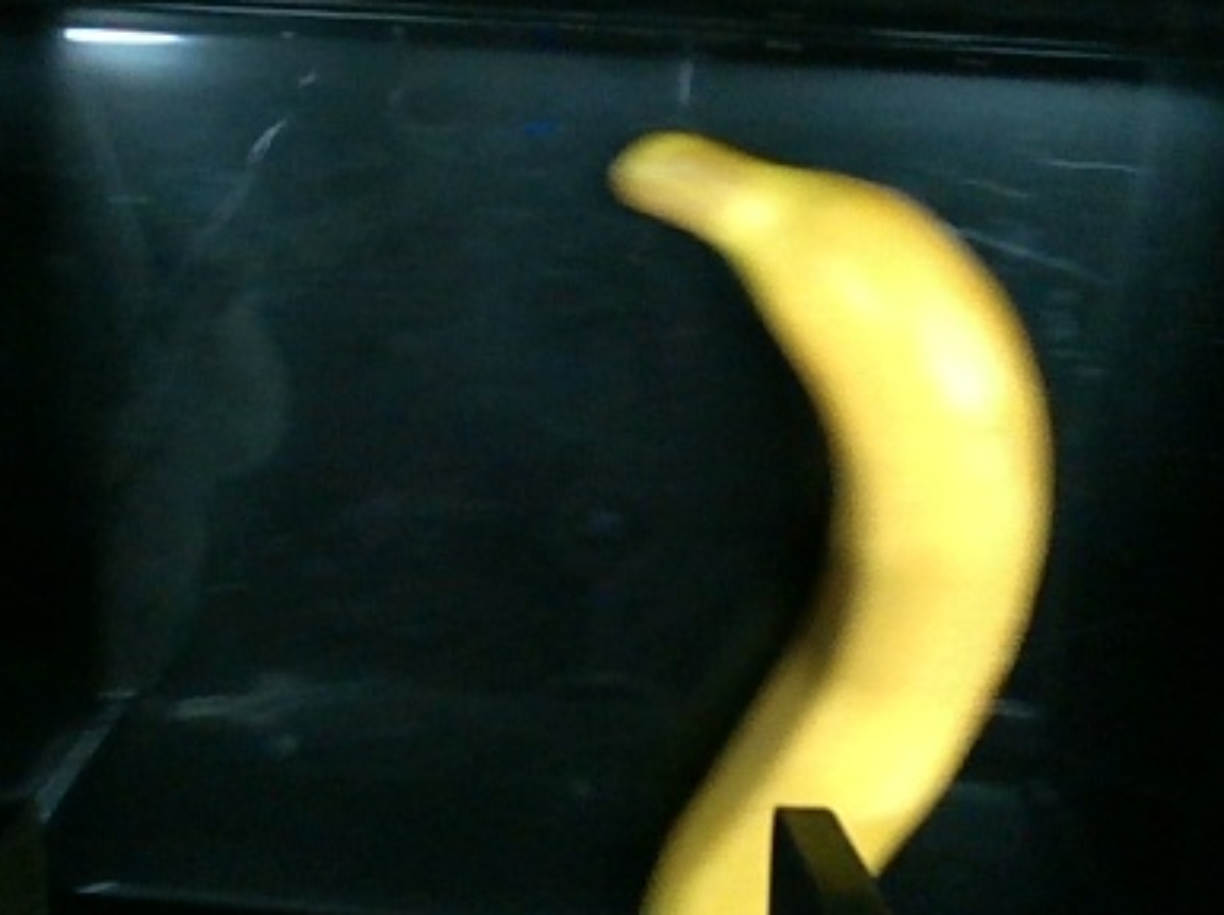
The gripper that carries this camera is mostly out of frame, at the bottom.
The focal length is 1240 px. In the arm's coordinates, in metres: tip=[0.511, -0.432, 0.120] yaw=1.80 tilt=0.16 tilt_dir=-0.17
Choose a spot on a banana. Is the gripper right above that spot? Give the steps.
Banana: pixel (907, 347)
Where the gripper would land: (472, 553)
Error right in the picture ≈ 0.084 m
Error up in the picture ≈ 0.054 m
Picture right, in the arm's axes = (cos(yaw), sin(yaw)) = (cos(1.80), sin(1.80)) = (-0.227, 0.974)
Picture up, in the arm's axes = (-sin(yaw), cos(yaw)) = (-0.974, -0.227)
Move = error right · picture right + error up · picture up = 0.084 · (-0.227, 0.974) + 0.054 · (-0.974, -0.227) = (-0.072, 0.070) m
Goal = tip + move = (0.511, -0.432) + (-0.072, 0.070) = (0.439, -0.362) m
Distance to move = √((-0.072)² + 0.070²) = 0.100 m
Lined up (within 0.02 m)? 0.100 ≥ 0.02, so no
